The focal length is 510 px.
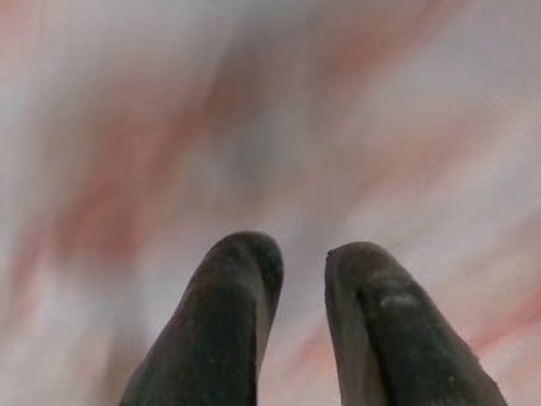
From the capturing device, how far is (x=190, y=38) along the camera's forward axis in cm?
7.9

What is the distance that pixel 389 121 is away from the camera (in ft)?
0.304

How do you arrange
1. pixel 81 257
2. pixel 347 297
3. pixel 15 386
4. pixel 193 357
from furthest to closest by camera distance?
pixel 15 386 → pixel 81 257 → pixel 347 297 → pixel 193 357

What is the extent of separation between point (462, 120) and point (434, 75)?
0.042ft

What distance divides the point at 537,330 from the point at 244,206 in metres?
0.125

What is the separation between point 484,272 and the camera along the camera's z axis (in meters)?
0.141

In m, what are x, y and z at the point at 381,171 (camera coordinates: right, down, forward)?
(0.022, -0.006, 0.103)

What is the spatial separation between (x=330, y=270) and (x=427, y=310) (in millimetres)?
33

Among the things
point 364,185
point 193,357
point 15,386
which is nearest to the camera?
point 193,357

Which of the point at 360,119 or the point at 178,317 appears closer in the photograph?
the point at 178,317

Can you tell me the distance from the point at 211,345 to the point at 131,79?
0.046 meters

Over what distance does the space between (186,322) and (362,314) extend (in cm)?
2.6

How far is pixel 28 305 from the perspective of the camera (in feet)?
0.483

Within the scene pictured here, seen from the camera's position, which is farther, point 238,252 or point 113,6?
point 238,252

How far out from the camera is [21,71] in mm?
79

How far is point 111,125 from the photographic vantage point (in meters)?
0.091

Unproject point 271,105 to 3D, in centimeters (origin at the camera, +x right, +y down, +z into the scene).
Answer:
(0.0, -1.7, 9.1)

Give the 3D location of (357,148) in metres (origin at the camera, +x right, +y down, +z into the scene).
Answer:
(0.017, -0.011, 0.098)

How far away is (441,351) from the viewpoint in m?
0.063

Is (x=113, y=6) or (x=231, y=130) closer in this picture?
(x=113, y=6)

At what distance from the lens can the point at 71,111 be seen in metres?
0.087

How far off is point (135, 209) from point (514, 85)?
0.079 meters

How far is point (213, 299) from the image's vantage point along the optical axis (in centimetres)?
7.2
